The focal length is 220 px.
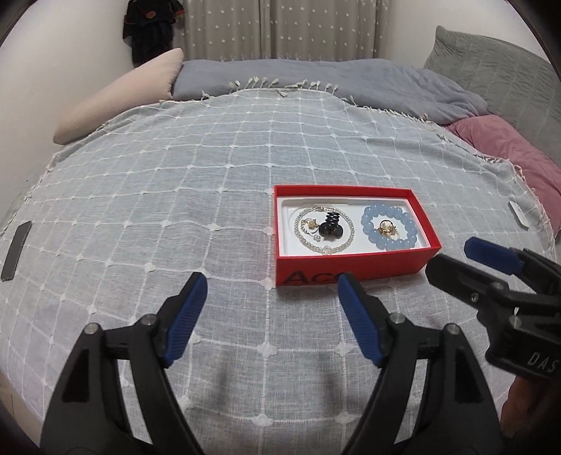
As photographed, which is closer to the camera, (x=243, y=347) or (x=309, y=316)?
(x=243, y=347)

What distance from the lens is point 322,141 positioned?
42.7 centimetres

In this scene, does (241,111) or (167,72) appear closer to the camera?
(241,111)

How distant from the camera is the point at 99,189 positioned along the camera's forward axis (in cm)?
33.2

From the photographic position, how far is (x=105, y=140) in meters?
0.48

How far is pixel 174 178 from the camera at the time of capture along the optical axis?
34.1cm

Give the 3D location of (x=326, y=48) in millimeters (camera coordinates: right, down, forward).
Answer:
(569, -1765, 1638)

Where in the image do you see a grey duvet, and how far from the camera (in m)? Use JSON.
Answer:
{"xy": [315, 77], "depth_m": 0.685}

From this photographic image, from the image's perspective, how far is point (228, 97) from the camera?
0.62m

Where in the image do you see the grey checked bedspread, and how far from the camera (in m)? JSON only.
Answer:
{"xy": [175, 195], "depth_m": 0.310}

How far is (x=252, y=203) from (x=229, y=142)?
0.20 meters

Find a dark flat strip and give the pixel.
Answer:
(15,250)

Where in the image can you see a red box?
(350, 267)

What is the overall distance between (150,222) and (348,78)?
0.99m

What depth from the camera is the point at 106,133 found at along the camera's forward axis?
1.682 feet

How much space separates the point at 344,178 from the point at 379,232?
152 millimetres

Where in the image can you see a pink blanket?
[508,154]

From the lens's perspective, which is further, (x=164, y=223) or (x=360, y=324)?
(x=164, y=223)

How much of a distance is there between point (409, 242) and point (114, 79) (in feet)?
7.50

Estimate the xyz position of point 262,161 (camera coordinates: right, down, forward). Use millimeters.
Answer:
(-15, -104, 368)

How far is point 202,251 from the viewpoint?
24.1 centimetres

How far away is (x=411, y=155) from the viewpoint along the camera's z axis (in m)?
0.41

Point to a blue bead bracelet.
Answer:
(366, 225)
